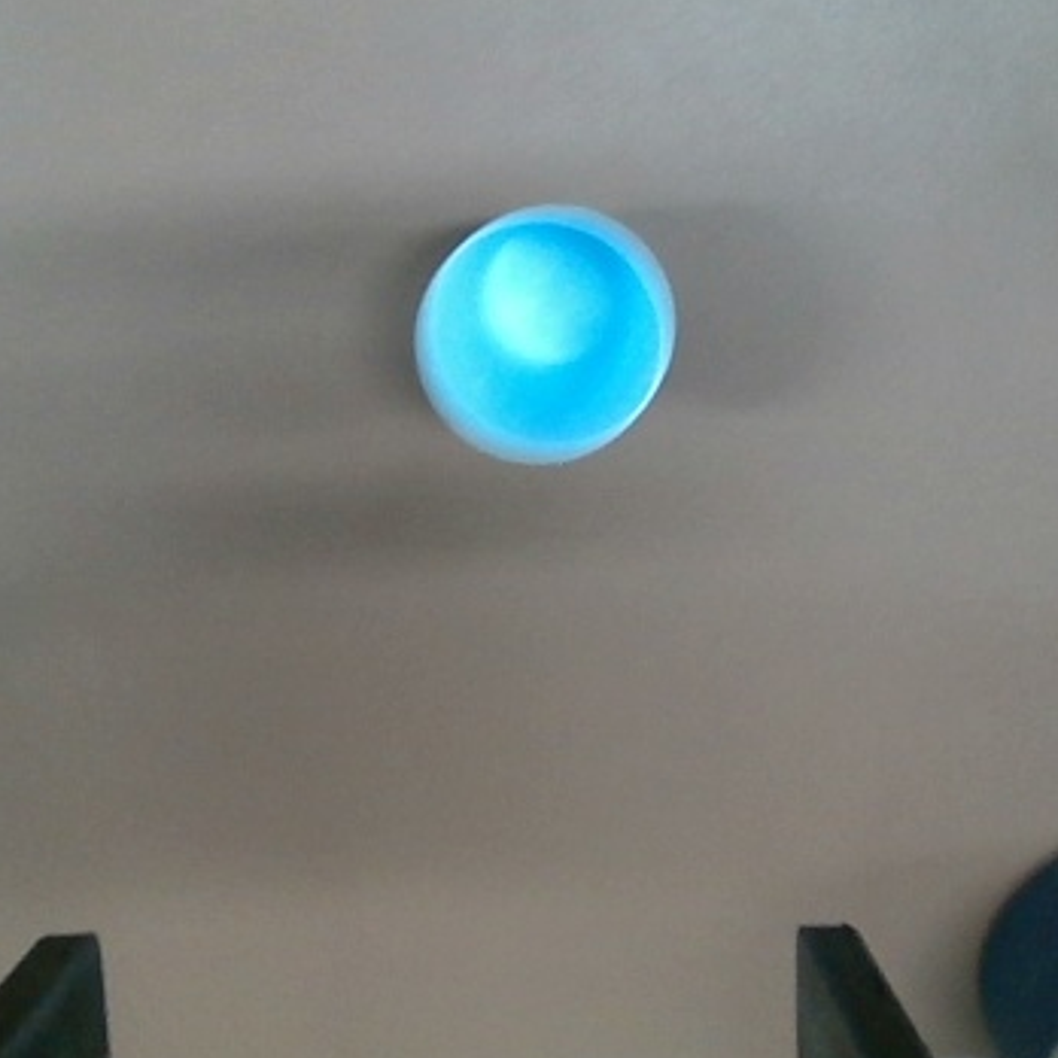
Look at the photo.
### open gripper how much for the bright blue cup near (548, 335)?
8.8 cm

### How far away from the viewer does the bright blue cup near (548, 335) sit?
41.2 cm

